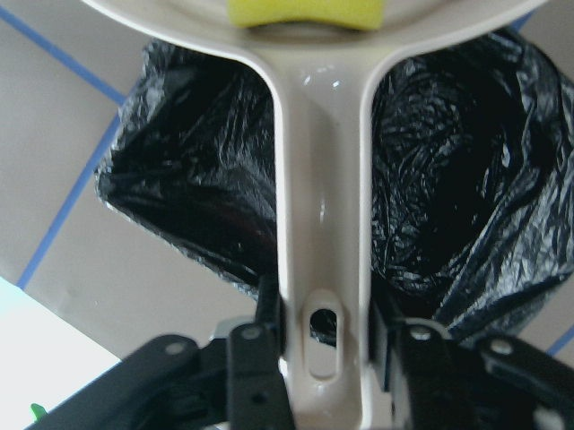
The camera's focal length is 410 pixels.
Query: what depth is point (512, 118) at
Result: About 323 millimetres.
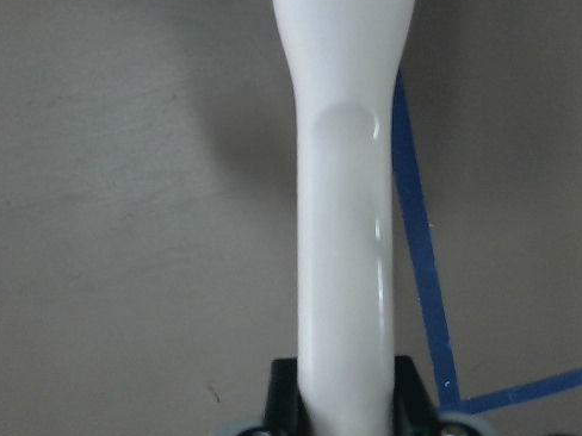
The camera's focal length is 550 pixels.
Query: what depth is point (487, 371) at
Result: About 255 millimetres.
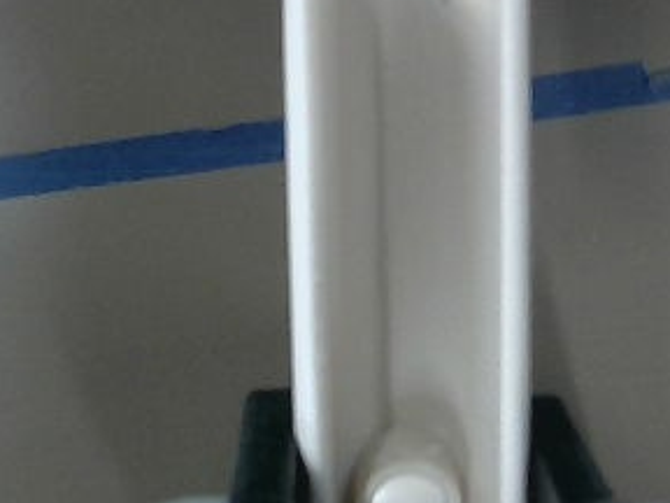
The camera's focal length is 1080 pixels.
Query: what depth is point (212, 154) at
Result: About 234 millimetres.
